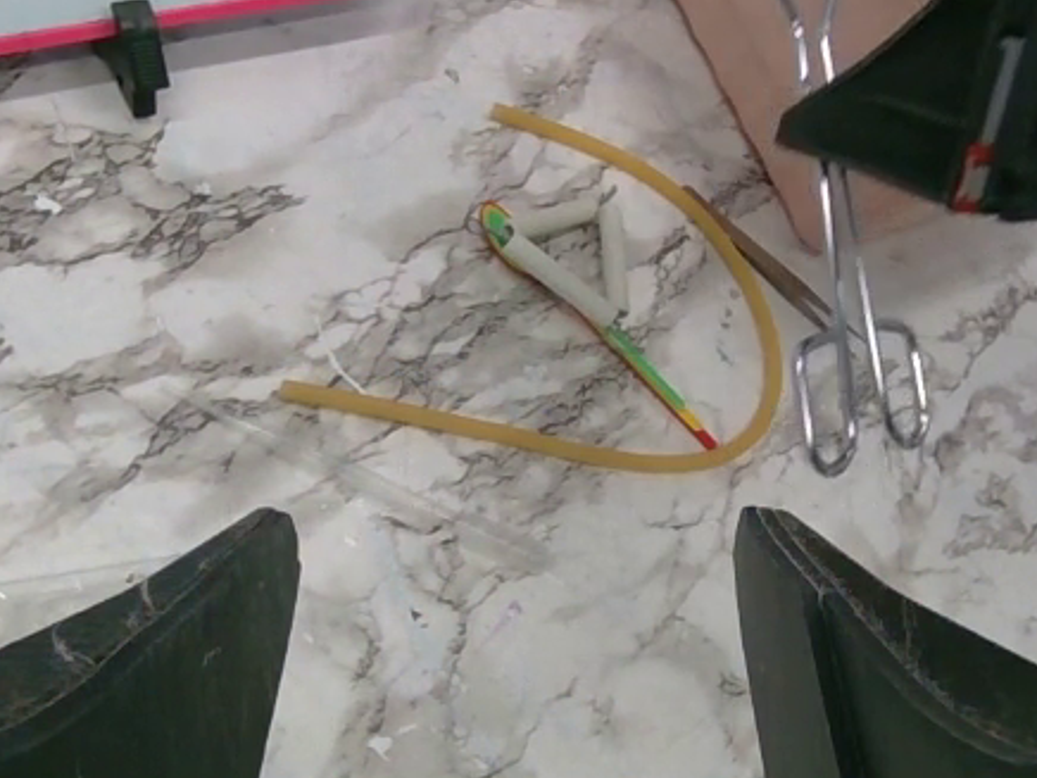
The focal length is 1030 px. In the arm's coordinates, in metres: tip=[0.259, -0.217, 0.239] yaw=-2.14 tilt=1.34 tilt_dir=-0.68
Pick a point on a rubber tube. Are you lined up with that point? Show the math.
Rubber tube: at (312, 396)
Spot straight below the gripper: (242, 732)
Offset right in the picture: about 0.009 m
Offset up in the picture: about 0.119 m
Picture right, in the arm's axes = (cos(yaw), sin(yaw)) = (cos(-2.14), sin(-2.14)) = (-0.539, -0.842)
Picture up, in the arm's axes = (-sin(yaw), cos(yaw)) = (0.842, -0.539)
Move = offset right * picture right + offset up * picture up = 0.009 * (-0.539, -0.842) + 0.119 * (0.842, -0.539) = (0.095, -0.072) m
New position = tip + move = (0.259, -0.217) + (0.095, -0.072) = (0.354, -0.289) m
Distance to move = sqrt(0.095^2 + (-0.072)^2) = 0.119 m
Lined up (within 0.02 m)? 0.119 >= 0.02, so no
